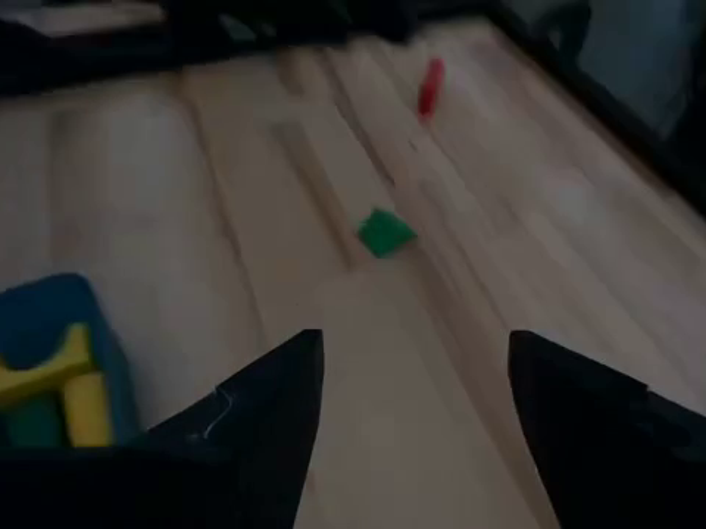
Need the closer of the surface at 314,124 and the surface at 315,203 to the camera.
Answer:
surface at 315,203
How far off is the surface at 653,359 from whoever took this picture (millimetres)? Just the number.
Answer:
327
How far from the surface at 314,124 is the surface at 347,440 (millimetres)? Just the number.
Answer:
312
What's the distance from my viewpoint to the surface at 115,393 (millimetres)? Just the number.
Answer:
270
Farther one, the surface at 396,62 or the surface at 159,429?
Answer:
surface at 396,62
